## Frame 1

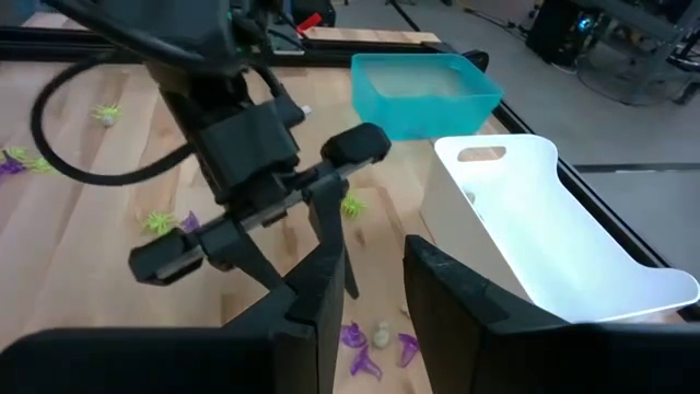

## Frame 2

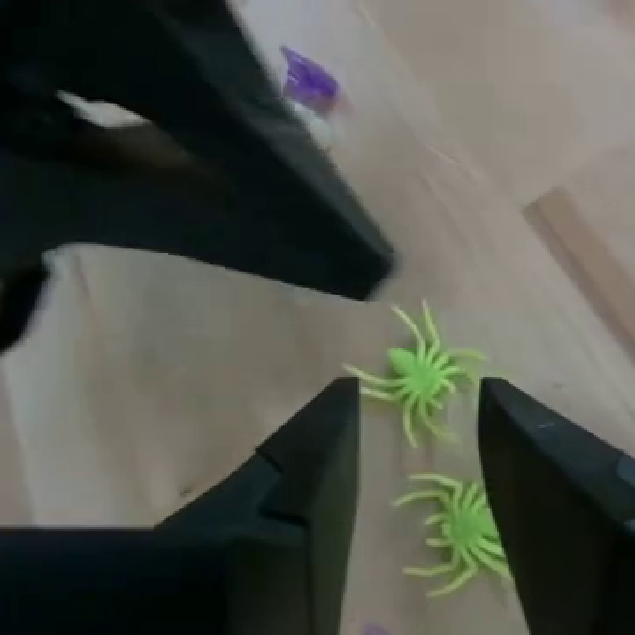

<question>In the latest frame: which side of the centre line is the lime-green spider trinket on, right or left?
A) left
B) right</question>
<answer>B</answer>
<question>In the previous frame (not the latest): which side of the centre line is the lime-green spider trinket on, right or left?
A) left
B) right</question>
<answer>A</answer>
